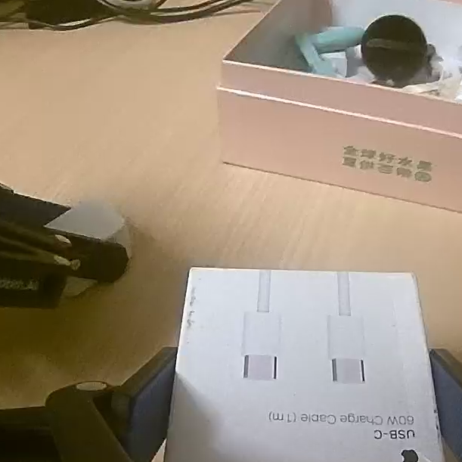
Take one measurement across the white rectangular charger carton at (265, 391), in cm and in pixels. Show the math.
Physical size: about 5.4 cm
Edge pixels: (173, 389), (434, 396)
Size in the image = sqrt((434 - 173)^2 + (396 - 389)^2) = 261 px
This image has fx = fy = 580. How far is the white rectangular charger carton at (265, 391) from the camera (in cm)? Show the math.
Depth = focal length * physical size / size in the image = 580 * 5.4 / 261 = 12.0 cm
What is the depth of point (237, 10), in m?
0.52
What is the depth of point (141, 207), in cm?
31.0
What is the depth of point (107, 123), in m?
0.37
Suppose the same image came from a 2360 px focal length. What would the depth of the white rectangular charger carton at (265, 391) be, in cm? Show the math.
Depth = focal length * physical size / size in the image = 2360 * 5.4 / 261 = 48.8 cm
